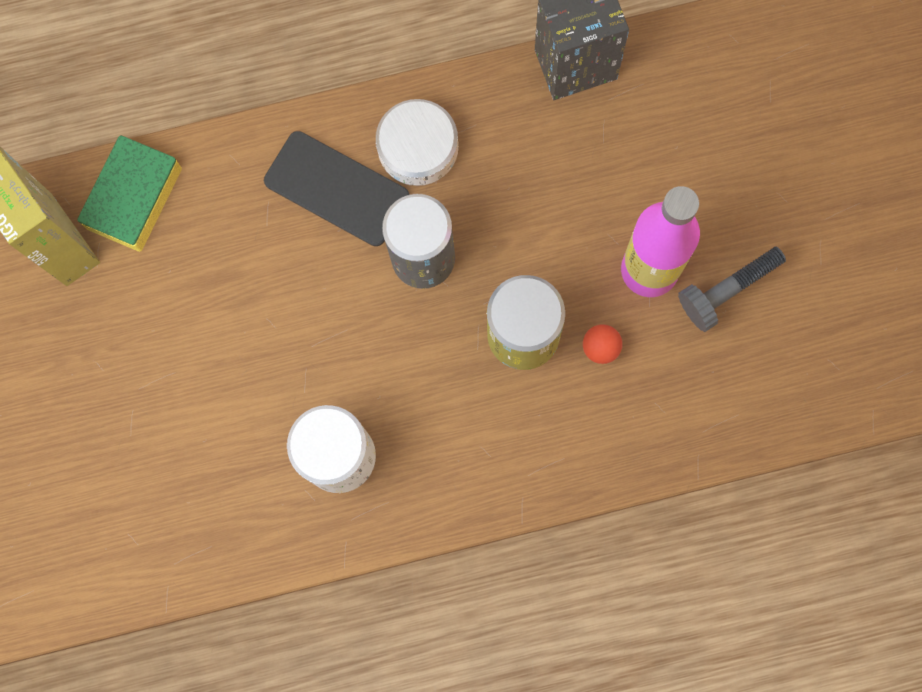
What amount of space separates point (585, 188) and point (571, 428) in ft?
0.830

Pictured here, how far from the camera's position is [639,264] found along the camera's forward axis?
1260 mm

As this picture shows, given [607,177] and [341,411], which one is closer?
[341,411]

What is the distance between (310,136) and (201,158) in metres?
0.118

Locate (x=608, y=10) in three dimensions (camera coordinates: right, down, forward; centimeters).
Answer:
(14.3, -32.6, 128.0)

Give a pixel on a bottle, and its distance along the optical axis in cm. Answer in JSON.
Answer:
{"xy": [661, 244], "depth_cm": 119.6}

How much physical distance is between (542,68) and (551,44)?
9.7 centimetres

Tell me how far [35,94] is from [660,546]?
50.24 inches

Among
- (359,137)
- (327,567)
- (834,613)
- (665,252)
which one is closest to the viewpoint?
(665,252)

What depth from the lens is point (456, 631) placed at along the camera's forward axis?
204.2 cm

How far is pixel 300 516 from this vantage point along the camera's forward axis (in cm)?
132.2

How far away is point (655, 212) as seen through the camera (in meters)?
1.193

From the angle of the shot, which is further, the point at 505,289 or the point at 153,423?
the point at 153,423

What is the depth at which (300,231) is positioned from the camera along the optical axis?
1.378 m

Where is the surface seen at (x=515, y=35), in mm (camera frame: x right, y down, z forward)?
(91, -523, 2225)

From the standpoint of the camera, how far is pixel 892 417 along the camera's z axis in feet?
4.352

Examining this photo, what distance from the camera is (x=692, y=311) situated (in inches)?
52.07

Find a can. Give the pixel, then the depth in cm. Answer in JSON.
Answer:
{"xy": [419, 241], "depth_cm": 124.6}

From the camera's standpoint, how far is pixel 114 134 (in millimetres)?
2209
